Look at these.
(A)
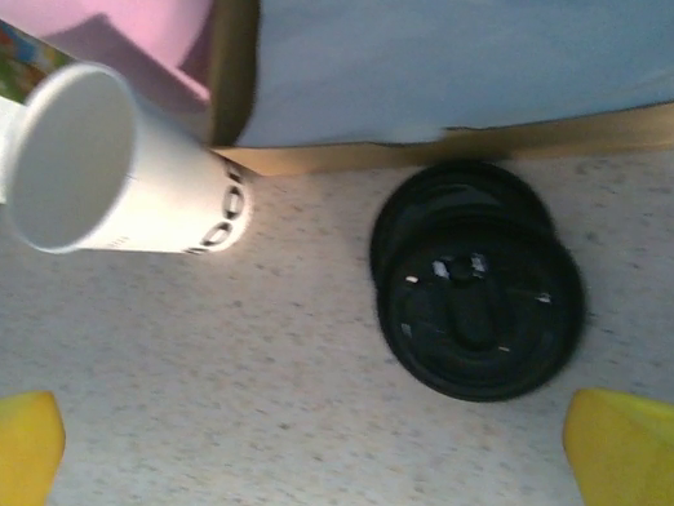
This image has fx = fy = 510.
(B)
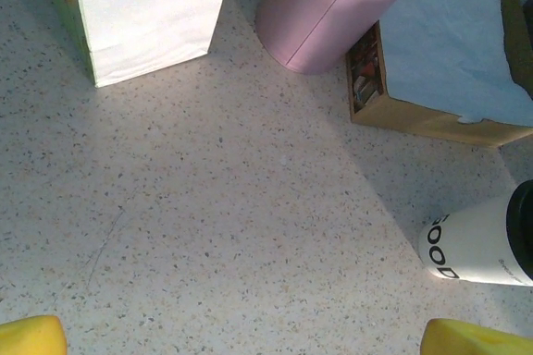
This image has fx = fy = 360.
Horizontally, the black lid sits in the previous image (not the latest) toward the right.
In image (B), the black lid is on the right.
